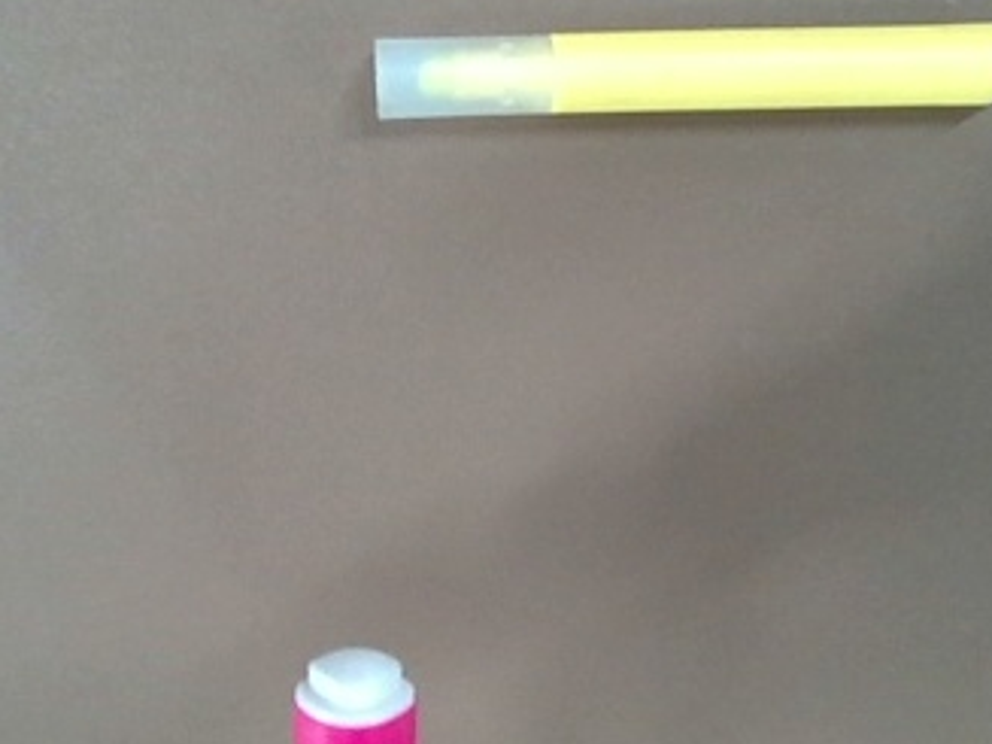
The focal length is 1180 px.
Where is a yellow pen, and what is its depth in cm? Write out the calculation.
Location: (905, 65)
Edges: (703, 32), (705, 108)
Span in pixels = √((705 − 703)² + (108 − 32)²) = 76 px
Physical span ≈ 1.5 cm
Distance from the camera = focal length × physical span / span in pixels = 1180 × 1.5 / 76 = 23.3 cm
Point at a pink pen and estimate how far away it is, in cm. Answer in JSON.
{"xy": [353, 699], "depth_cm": 14.3}
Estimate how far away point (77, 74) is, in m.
0.23
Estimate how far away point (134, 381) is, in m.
0.25
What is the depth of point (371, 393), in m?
0.25
